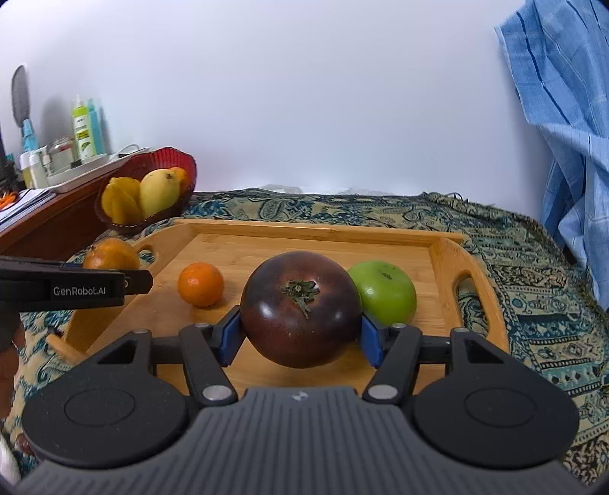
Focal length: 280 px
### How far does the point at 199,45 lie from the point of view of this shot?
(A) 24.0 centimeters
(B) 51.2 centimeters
(B) 51.2 centimeters

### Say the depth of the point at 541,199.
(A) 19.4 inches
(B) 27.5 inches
(A) 19.4 inches

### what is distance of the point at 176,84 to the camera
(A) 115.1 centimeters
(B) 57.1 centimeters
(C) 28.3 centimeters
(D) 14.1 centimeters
(B) 57.1 centimeters

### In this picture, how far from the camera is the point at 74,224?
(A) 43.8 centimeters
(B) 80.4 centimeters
(A) 43.8 centimeters

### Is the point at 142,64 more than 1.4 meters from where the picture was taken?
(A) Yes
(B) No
(B) No

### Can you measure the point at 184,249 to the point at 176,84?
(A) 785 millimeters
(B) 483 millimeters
(B) 483 millimeters

